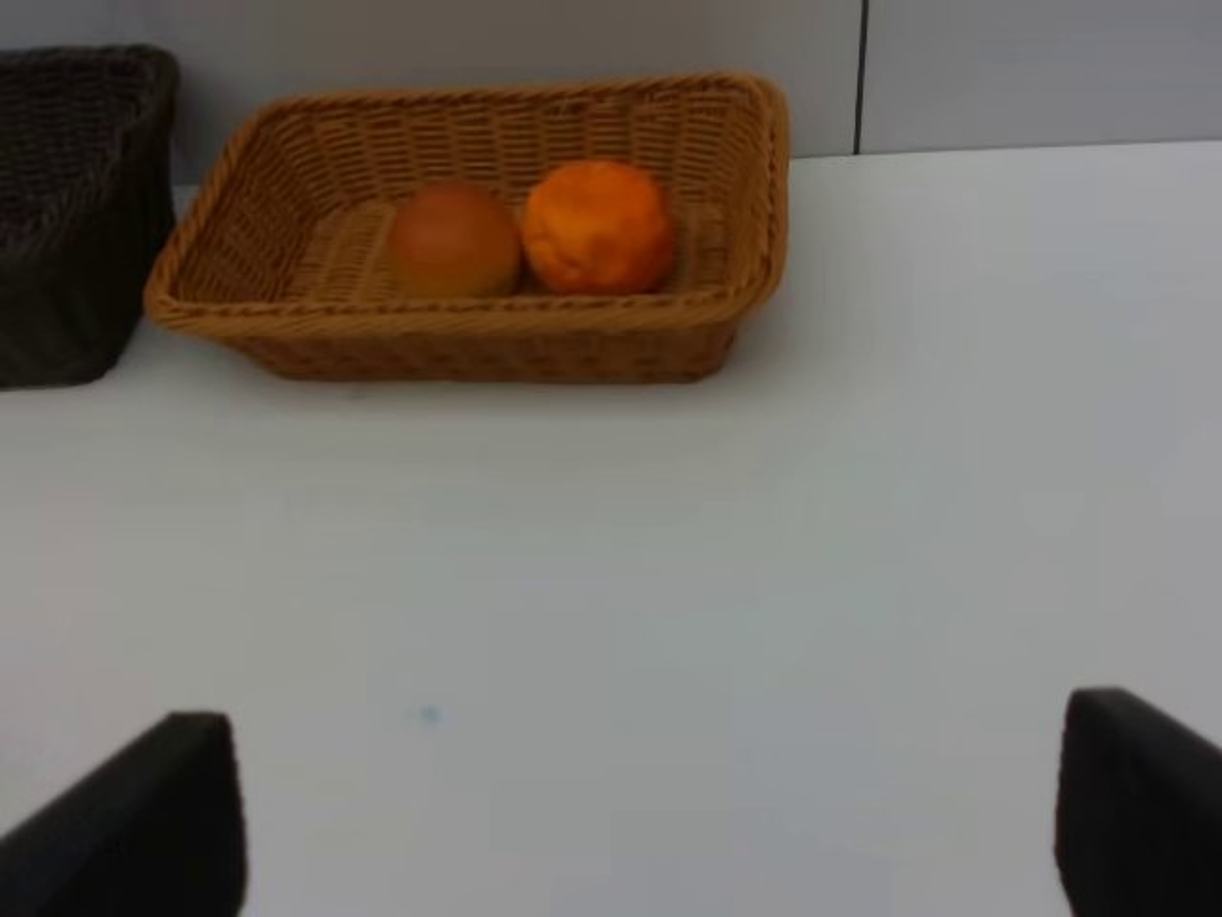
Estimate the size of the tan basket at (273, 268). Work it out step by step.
True span ≈ 29.4 cm
Opposite edges: (180, 227), (785, 227)
Apparent span = 785 - 180 = 605 px
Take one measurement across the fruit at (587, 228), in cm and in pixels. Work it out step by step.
True span ≈ 7.3 cm
Opposite edges: (524, 228), (674, 228)
Apparent span = 674 - 524 = 150 px
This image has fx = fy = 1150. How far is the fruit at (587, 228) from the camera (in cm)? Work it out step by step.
Distance = focal length · true span / apparent span = 1150 · 7.3 / 150 = 56.0 cm
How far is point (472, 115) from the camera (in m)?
0.64
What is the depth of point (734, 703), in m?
0.43
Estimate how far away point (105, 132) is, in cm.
66.6
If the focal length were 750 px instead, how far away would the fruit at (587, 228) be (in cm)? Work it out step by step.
Distance = focal length · true span / apparent span = 750 · 7.3 / 150 = 36.5 cm
